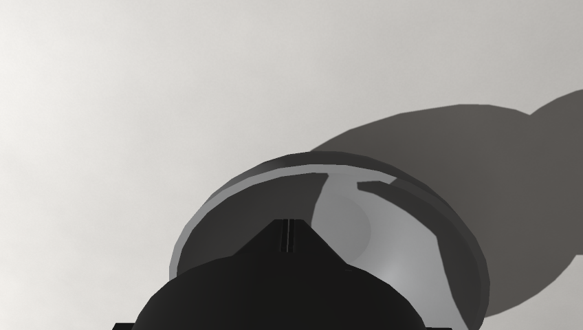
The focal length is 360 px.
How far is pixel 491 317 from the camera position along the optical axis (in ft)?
0.664

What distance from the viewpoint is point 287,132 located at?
16.3 centimetres

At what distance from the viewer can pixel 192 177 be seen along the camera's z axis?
7.00 inches

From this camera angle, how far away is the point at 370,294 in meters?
0.068

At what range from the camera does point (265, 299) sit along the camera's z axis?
0.062 meters

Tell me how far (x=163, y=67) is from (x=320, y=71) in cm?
6.6

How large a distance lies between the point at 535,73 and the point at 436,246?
0.080 m

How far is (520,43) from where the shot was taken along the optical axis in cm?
13.9

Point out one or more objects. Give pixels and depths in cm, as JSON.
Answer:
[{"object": "bowl", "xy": [353, 228], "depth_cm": 17.8}]

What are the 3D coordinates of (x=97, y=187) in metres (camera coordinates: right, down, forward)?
(-0.099, 0.011, 0.185)

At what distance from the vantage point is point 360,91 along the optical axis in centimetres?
15.2

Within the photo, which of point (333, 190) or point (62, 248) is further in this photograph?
point (62, 248)

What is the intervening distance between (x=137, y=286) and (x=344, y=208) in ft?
0.438

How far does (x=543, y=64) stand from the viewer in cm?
14.2

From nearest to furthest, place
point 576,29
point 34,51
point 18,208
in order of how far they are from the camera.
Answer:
1. point 576,29
2. point 34,51
3. point 18,208

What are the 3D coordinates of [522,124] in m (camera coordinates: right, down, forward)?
(0.098, -0.017, 0.153)

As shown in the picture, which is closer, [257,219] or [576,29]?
[576,29]

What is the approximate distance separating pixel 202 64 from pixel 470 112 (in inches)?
4.51
